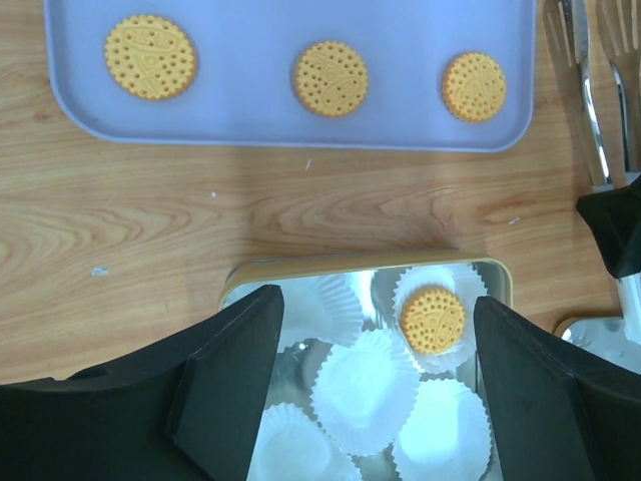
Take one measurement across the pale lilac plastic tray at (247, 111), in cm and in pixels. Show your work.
Actual span ≈ 31.0 cm
Edge pixels: (49, 76), (534, 76)
Span in the image = 534 - 49 = 485 px
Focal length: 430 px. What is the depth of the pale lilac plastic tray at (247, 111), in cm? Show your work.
Distance = focal length × actual span / span in the image = 430 × 31.0 / 485 = 27.5 cm
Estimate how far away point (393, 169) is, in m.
0.31
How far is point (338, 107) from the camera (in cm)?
28.3
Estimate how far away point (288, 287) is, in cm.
26.3
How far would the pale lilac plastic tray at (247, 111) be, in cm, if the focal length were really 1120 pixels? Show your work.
Distance = focal length × actual span / span in the image = 1120 × 31.0 / 485 = 71.6 cm
